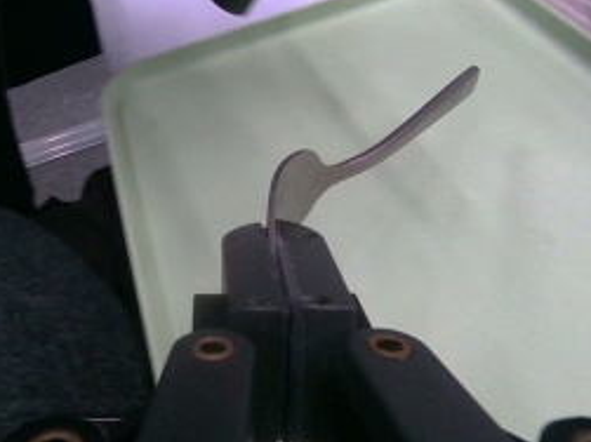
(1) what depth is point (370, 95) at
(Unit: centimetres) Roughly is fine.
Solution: It's 31 centimetres away.
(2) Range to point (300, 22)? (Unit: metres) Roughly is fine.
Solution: Estimated at 0.35 metres.
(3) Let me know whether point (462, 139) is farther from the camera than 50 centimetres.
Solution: No
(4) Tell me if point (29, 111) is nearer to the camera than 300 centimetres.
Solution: Yes
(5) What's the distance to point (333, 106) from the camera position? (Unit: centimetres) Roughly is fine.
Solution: About 30 centimetres.
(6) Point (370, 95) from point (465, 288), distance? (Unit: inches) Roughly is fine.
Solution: Looks like 5 inches.
